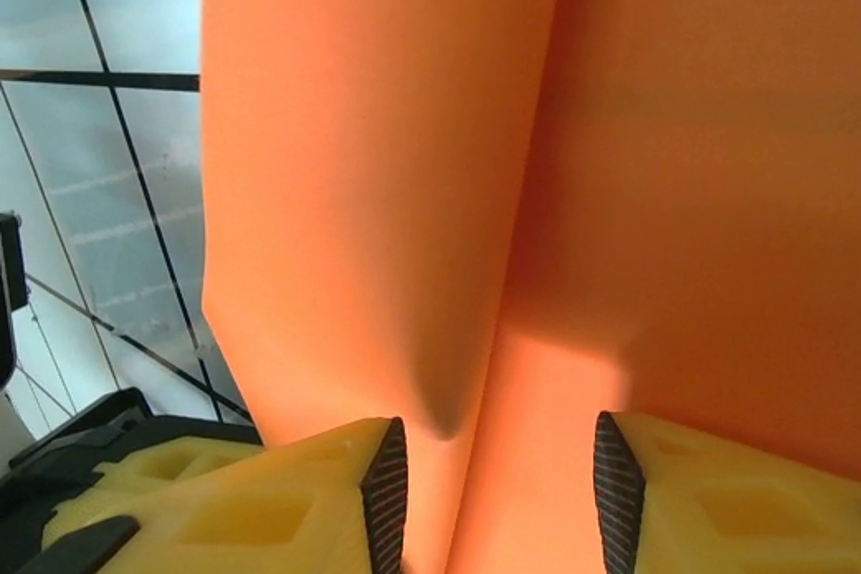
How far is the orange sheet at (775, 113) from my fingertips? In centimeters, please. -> 5.8 cm
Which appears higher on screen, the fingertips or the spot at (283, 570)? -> the fingertips
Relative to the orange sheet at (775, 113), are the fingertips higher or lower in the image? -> lower
